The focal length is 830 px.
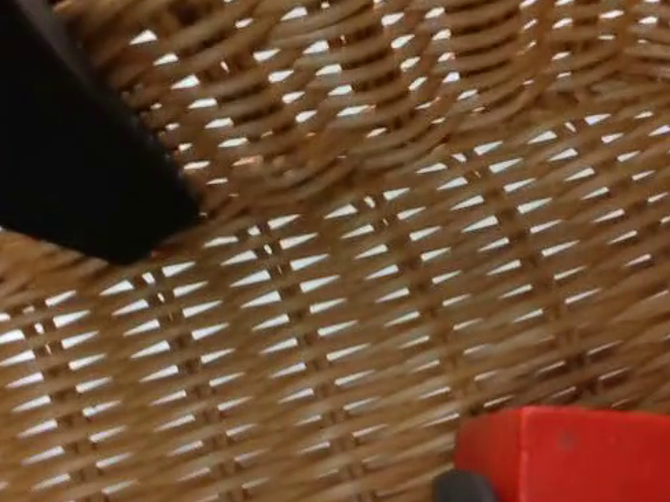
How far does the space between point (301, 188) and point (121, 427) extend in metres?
0.065

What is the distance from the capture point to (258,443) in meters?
0.175

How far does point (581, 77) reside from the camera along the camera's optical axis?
0.628 feet

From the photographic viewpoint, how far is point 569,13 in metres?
0.181

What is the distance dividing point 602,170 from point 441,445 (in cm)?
7.2

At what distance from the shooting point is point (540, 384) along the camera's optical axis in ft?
0.573

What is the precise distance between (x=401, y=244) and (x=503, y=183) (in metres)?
0.027

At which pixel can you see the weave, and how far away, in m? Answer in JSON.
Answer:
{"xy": [321, 292], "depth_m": 0.186}

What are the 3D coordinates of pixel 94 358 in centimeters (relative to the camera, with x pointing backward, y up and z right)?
(-18.5, -2.4, -5.3)

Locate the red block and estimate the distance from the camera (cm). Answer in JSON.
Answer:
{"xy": [637, 499], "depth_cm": 10.2}

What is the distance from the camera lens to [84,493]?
0.174 m

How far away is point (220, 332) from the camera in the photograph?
0.185 metres

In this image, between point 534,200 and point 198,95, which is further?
point 534,200

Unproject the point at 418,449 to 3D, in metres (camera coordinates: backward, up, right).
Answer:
(-0.172, -0.041, 0.017)

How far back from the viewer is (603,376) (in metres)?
0.175

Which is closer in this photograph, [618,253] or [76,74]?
[76,74]

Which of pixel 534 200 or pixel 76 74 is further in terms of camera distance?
pixel 534 200

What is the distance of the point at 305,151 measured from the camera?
0.599 feet

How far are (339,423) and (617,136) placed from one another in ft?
0.296
